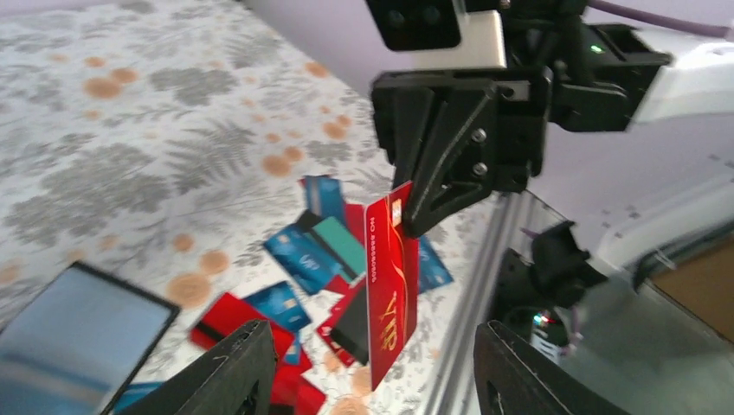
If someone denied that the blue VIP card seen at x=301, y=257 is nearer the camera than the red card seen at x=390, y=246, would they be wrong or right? right
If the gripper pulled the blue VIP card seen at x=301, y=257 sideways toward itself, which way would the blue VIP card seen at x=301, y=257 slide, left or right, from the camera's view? right
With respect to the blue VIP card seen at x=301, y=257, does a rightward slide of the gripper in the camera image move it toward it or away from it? away from it
